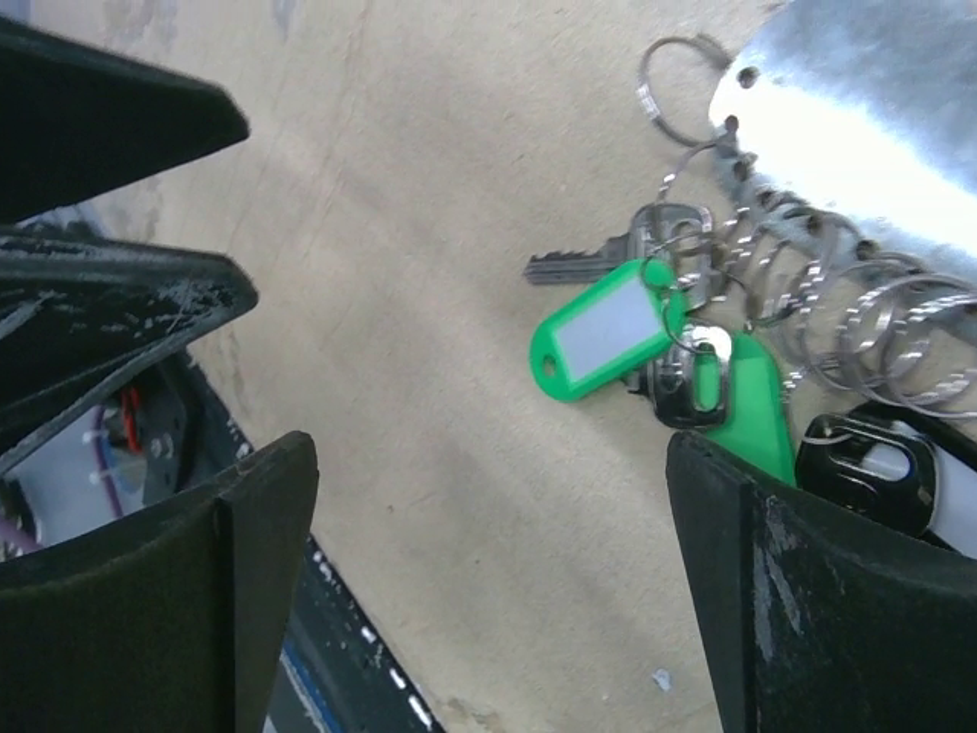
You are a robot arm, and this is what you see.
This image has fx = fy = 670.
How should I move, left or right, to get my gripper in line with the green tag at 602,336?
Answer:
Right for the green tag at 602,336.
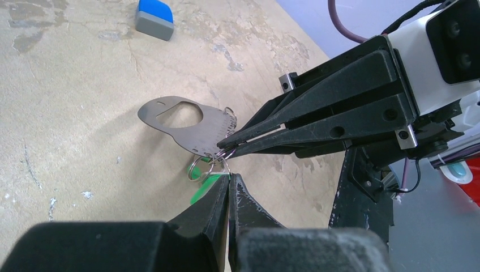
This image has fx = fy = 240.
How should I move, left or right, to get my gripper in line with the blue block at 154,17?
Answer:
Left for the blue block at 154,17.
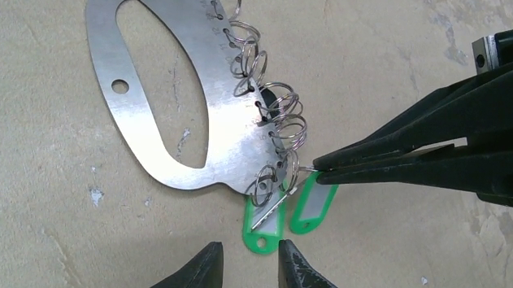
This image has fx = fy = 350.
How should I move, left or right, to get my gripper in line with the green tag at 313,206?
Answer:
Right for the green tag at 313,206.
